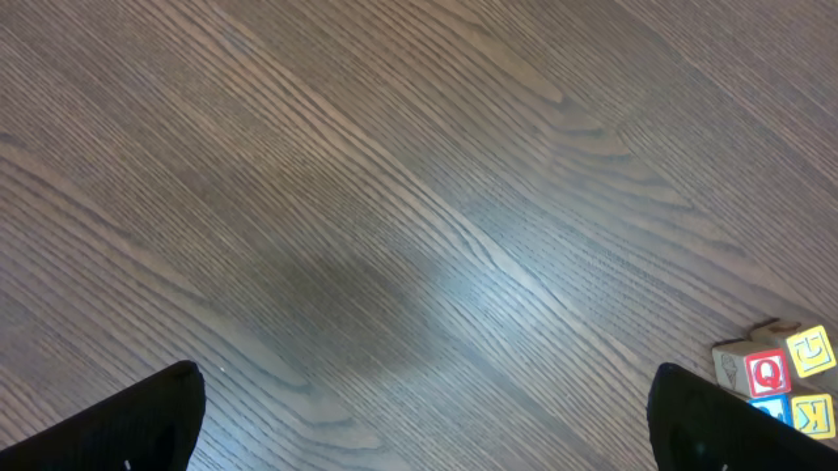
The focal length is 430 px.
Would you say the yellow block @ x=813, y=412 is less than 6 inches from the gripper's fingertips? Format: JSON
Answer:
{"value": false}
